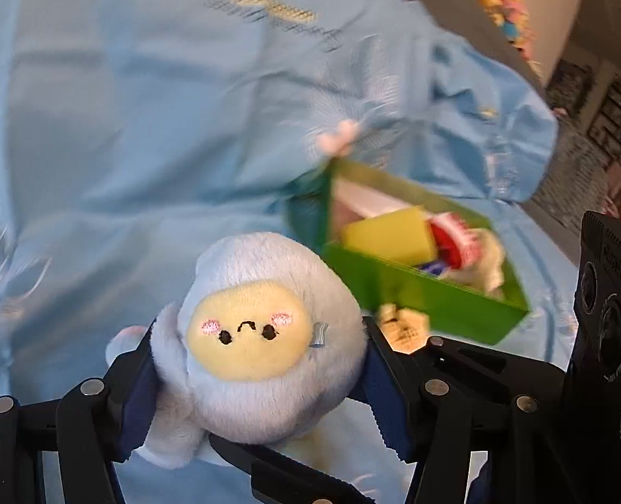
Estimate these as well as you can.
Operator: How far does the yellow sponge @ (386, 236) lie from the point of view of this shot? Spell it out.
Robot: thirty-five centimetres
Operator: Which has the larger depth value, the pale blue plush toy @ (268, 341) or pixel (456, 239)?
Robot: pixel (456, 239)
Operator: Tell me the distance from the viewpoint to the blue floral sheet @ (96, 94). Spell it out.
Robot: twenty-four centimetres
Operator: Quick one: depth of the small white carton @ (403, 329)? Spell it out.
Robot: thirty-one centimetres
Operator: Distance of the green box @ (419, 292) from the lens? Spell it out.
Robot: thirty-two centimetres
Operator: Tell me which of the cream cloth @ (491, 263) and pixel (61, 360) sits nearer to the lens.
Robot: pixel (61, 360)
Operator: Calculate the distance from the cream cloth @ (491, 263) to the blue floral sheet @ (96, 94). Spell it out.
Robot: forty-six centimetres
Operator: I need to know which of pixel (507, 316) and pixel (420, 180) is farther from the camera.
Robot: pixel (420, 180)
